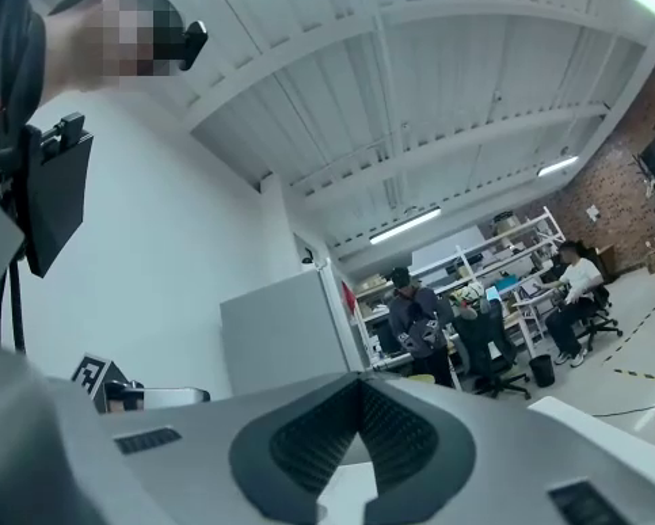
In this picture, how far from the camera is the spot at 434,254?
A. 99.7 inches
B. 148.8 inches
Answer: B
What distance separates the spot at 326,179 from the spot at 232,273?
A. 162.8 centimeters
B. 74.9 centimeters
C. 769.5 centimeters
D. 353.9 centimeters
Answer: A
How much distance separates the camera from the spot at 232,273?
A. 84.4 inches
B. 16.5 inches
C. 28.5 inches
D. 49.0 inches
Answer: D
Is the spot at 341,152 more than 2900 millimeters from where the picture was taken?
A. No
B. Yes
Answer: A
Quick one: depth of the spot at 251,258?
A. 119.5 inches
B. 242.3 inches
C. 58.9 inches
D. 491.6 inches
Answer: C
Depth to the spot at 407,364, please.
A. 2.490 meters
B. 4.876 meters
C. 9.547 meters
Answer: A
